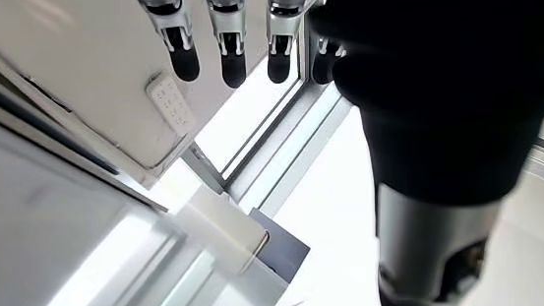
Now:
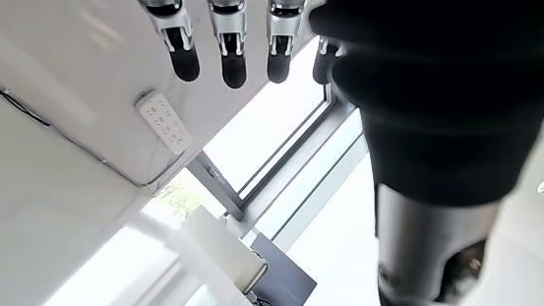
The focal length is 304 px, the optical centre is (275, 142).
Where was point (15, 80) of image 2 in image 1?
[39, 68]
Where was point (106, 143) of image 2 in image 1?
[120, 127]
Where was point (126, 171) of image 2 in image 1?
[136, 154]
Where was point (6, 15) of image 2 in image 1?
[31, 2]
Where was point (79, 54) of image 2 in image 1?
[96, 40]
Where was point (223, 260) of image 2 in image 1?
[231, 232]
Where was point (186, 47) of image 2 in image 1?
on the gripper
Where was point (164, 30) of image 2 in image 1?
on the gripper
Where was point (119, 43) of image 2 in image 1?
[132, 28]
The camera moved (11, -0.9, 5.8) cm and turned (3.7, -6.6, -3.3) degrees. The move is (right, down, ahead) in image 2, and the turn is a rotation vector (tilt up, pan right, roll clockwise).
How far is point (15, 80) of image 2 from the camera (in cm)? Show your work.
In image 1: (39, 68)
Lens distortion: small
Corrected for the turn = (39, 68) rotated by (-3.7, 6.6, 3.3) degrees = (97, 82)
Shift in x = 97 - 15 = 82 px
Pixels from centre = 97 - 275 = -178 px
Depth = (focal length * move right - pixels from centre * move ahead) / shift = (304 * 11 - (-178) * 5.8) / 82 = (3344 - (-1032.4)) / 82 = 4376.4 / 82 = 53.4 cm
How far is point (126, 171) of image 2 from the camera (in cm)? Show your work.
In image 1: (136, 154)
Lens distortion: small
Corrected for the turn = (136, 154) rotated by (-3.7, 6.6, 3.3) degrees = (175, 166)
Shift in x = 175 - 126 = 49 px
Pixels from centre = 175 - 275 = -100 px
Depth = (focal length * move right - pixels from centre * move ahead) / shift = (304 * 11 - (-100) * 5.8) / 49 = (3344 - (-580)) / 49 = 3924 / 49 = 80.1 cm
